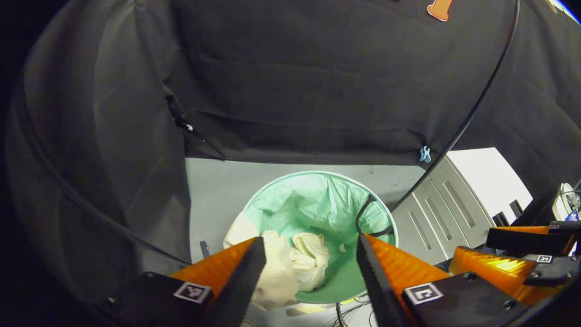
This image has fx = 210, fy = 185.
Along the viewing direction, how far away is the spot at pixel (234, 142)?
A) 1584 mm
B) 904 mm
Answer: B
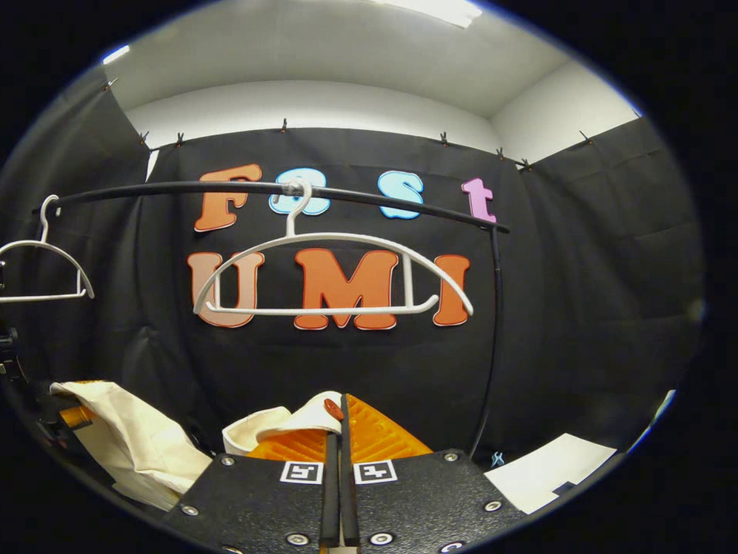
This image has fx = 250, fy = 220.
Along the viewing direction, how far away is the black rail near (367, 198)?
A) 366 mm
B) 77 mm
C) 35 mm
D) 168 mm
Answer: A
